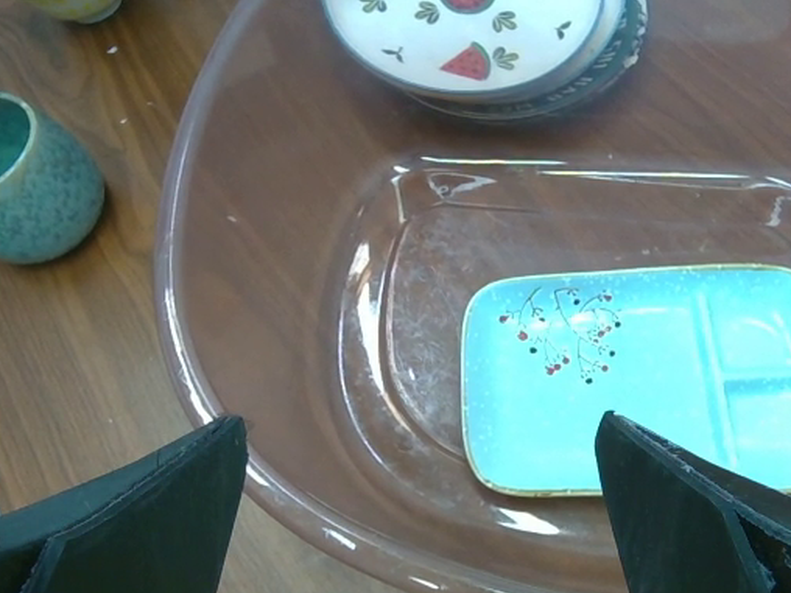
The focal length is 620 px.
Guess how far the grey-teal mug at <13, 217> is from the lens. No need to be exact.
Estimated at 16 in.
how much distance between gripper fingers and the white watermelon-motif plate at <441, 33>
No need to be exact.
Around 16 in, I'd say.
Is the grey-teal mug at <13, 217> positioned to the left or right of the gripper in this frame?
Easy: left.
